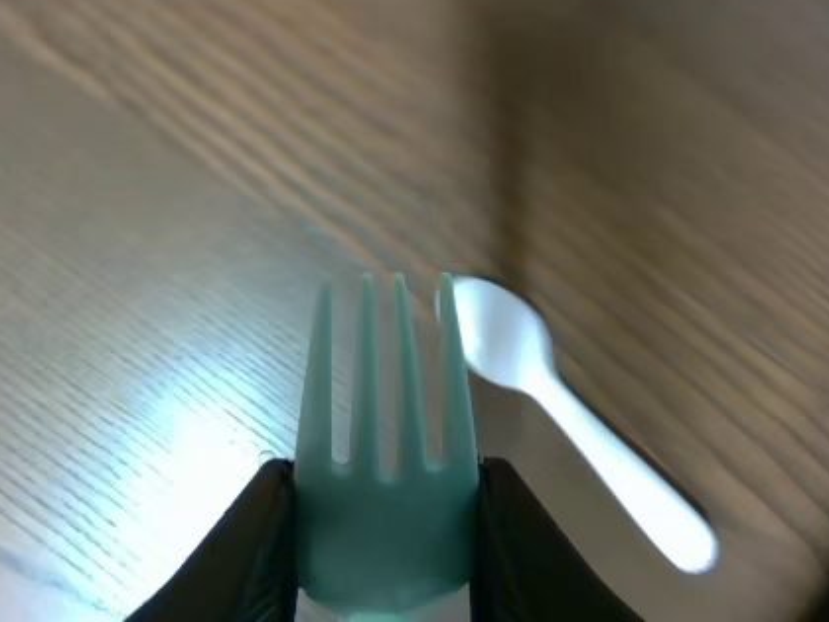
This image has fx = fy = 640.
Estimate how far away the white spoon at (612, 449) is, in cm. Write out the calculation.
Real span ≈ 16.3 cm
Endpoints: (455, 292), (716, 553)
Span in the image = √((716 − 455)² + (553 − 292)²) = 369 px
Depth = focal length × real span ÷ span in the image = 640 × 16.3 ÷ 369 = 28.3 cm
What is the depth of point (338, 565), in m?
0.09
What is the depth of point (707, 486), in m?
0.28
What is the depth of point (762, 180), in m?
0.26
